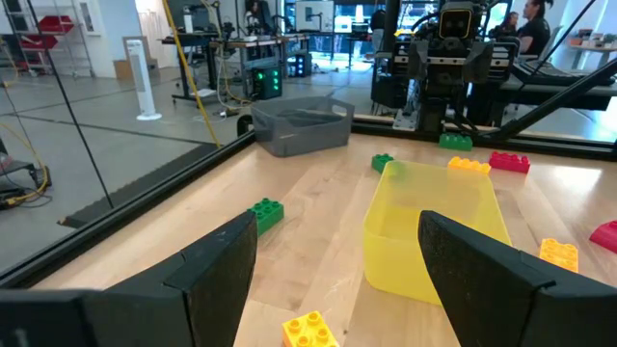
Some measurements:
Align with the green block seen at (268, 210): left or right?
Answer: Left.
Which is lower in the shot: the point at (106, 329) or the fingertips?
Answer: The point at (106, 329).
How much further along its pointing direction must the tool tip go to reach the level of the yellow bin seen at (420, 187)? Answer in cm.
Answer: 28.8 centimetres.
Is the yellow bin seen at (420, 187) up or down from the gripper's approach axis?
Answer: Down.
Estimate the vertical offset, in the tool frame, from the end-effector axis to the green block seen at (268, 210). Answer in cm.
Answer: Down by 11.8 centimetres.
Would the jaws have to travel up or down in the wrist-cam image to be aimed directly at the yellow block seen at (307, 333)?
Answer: Down.
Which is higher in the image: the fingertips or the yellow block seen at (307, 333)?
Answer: The fingertips.
